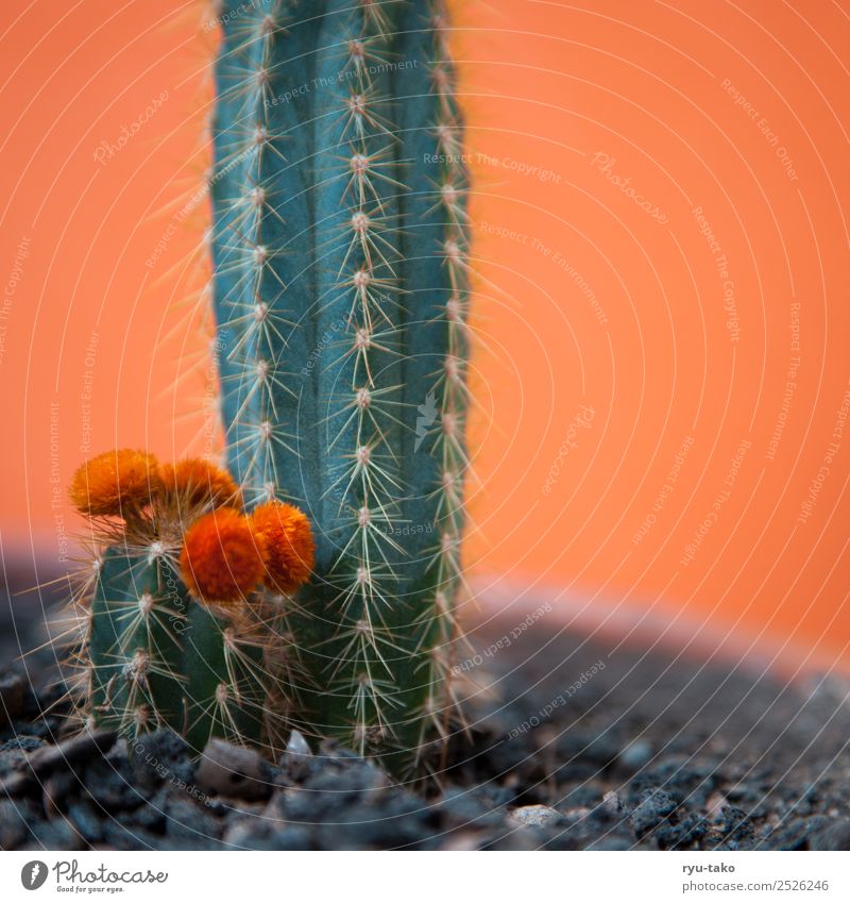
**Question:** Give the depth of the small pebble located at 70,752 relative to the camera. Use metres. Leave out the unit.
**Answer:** 0.247

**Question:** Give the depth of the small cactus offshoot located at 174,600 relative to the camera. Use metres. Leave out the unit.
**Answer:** 0.239

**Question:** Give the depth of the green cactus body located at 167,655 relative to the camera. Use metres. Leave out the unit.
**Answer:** 0.242

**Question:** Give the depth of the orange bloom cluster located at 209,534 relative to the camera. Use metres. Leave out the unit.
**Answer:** 0.232

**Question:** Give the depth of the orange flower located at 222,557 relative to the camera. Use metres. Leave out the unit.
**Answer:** 0.232

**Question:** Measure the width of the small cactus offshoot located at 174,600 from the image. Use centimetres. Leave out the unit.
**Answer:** 4.0

